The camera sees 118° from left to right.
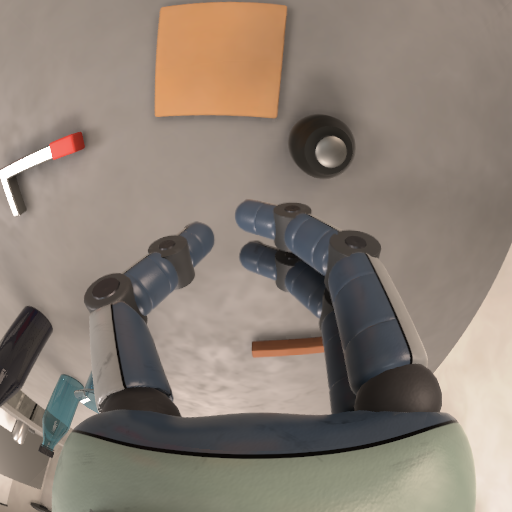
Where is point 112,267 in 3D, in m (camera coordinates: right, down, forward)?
(-0.152, 0.012, 0.234)

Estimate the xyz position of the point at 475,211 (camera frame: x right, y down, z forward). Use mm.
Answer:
(241, -49, 195)

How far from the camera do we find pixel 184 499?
0.062 ft

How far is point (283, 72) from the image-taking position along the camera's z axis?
0.462 feet

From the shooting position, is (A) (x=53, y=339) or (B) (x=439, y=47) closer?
(B) (x=439, y=47)

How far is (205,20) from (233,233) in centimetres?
17.4

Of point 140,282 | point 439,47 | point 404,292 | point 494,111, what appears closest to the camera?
point 140,282

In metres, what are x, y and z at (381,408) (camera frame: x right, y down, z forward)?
(0.023, 0.027, 0.035)

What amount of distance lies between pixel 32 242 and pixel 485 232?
0.547 metres

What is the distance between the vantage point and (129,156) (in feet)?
0.566

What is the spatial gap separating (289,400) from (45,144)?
0.517 m

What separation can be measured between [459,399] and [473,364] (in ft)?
1.144

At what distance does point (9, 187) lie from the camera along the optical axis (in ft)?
0.529

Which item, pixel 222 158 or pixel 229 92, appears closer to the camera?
pixel 229 92

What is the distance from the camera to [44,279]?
0.807 feet

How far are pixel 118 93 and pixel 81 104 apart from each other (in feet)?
0.124

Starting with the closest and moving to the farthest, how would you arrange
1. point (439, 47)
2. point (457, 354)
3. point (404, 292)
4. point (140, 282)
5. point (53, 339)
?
point (140, 282) < point (439, 47) < point (404, 292) < point (53, 339) < point (457, 354)

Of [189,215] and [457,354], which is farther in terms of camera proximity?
[457,354]

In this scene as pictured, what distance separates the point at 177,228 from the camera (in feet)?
0.690

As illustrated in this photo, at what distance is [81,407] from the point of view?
0.539 m

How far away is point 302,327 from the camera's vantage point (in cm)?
28.4

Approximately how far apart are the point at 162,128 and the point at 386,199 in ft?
0.635

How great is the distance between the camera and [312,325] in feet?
0.925
